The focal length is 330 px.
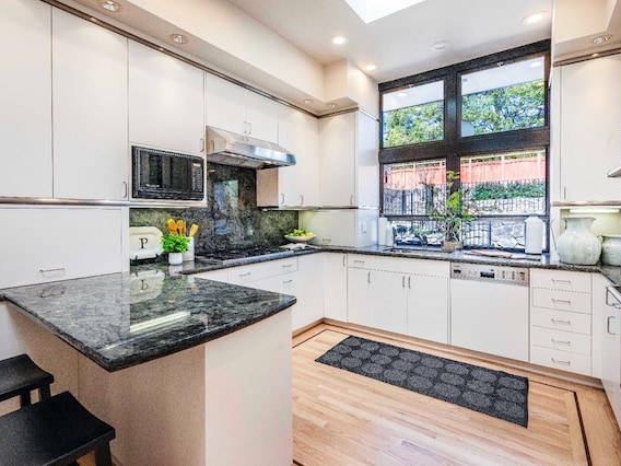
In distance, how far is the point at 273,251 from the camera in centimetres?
347

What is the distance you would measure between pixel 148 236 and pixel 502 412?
287 cm

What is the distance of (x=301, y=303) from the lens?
3474 mm

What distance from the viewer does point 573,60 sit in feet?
8.73

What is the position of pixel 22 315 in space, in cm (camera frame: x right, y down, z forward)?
(-148, 42, 171)

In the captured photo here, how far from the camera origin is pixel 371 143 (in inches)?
161

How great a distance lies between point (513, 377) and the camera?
2.61 metres

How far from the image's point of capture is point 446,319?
307 cm

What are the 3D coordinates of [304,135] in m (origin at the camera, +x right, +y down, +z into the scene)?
(-0.07, -1.16, 3.91)

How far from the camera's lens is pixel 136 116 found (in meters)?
2.32

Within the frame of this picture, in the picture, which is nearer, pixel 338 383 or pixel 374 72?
pixel 338 383

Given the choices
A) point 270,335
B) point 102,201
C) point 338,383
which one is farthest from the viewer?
point 338,383

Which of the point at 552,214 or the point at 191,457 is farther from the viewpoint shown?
the point at 552,214

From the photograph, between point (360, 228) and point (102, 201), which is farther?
point (360, 228)

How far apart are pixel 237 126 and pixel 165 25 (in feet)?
3.20

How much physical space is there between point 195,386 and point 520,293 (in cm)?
263

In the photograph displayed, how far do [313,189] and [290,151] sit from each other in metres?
0.57

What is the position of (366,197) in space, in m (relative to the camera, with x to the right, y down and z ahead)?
(0.69, -0.43, 4.01)

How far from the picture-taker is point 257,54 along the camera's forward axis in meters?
2.89

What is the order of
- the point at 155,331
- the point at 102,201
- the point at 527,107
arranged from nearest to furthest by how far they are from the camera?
the point at 155,331, the point at 102,201, the point at 527,107

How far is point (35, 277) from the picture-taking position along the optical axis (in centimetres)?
188

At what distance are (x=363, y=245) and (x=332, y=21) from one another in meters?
2.30

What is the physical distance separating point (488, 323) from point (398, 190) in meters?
1.92
